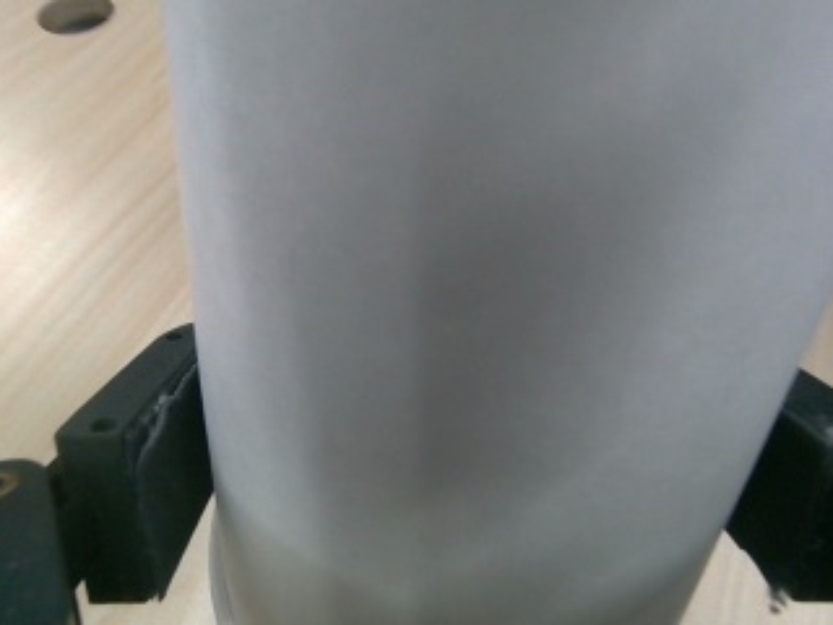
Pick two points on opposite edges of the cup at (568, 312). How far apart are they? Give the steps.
Actual size ≈ 6.4 cm
Endpoints: (196, 312), (821, 312)
Size in pixels = 821 - 196 = 625 px
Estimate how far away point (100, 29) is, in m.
0.376
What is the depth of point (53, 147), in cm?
31.8
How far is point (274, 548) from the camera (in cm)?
6.9
